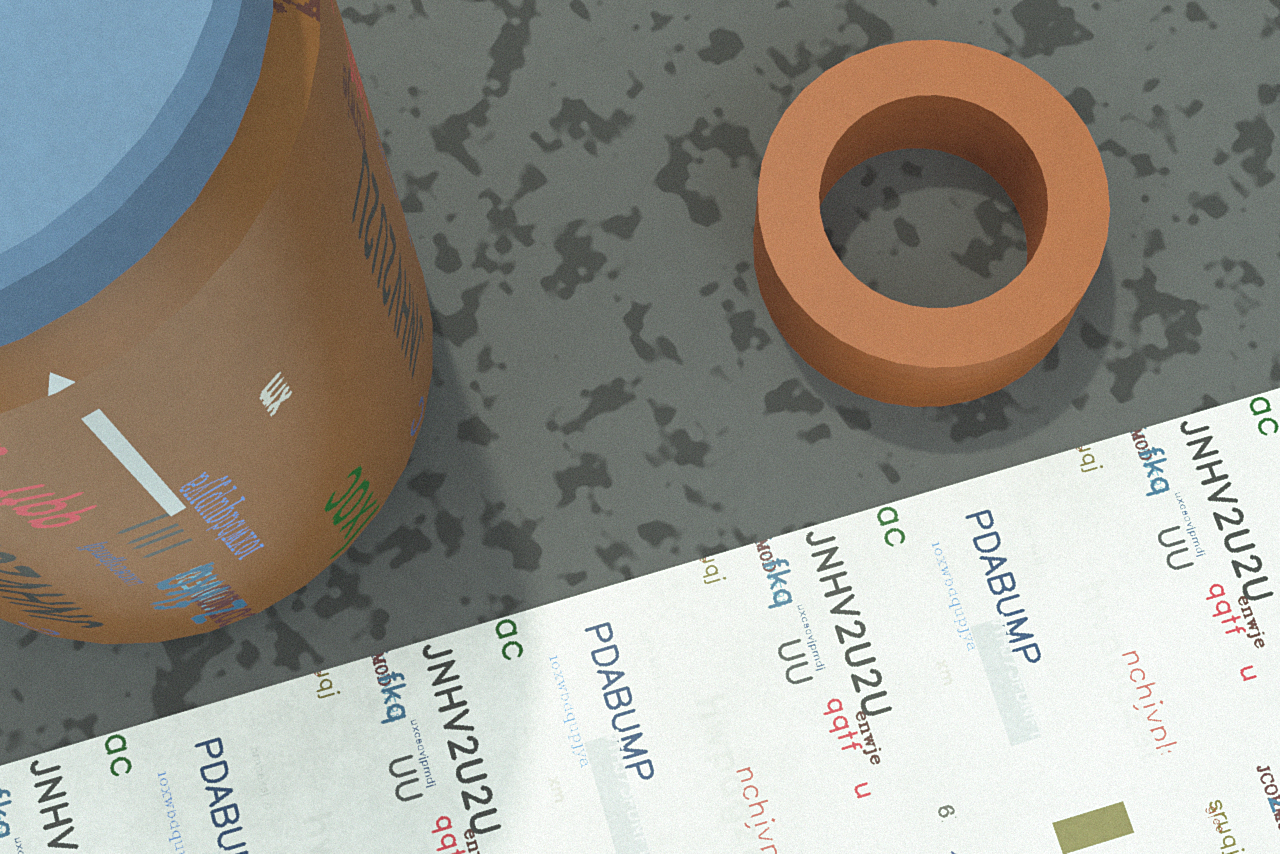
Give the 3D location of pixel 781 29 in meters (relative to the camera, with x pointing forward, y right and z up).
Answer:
(0.338, 0.022, 0.061)

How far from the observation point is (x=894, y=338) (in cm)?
30.4

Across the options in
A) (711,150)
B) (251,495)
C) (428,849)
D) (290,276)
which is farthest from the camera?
(711,150)

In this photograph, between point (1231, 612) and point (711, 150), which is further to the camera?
point (711, 150)

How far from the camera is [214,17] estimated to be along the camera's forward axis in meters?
0.20

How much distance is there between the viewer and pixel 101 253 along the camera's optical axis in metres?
0.20

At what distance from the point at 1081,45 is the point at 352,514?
0.13 meters

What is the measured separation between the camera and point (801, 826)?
304 millimetres

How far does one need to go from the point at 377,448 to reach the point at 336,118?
7.4 centimetres

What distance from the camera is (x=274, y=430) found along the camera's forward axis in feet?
0.83

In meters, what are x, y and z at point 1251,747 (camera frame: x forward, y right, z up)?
(0.306, 0.085, -0.044)

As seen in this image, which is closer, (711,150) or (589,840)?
(589,840)

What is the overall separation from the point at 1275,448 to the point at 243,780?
15.4cm

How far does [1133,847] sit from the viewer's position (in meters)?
0.30

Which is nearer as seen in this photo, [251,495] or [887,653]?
[251,495]

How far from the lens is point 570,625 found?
31.2 centimetres

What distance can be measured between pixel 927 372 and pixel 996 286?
0.03 m

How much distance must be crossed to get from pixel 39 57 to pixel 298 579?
0.12 meters

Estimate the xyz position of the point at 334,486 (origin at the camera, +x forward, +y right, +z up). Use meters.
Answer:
(0.286, -0.039, -0.008)

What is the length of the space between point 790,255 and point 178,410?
0.11 metres

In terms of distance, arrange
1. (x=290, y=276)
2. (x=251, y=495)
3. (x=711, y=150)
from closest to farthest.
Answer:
(x=290, y=276), (x=251, y=495), (x=711, y=150)

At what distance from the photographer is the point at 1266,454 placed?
318 mm

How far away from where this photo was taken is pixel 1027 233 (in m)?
0.33
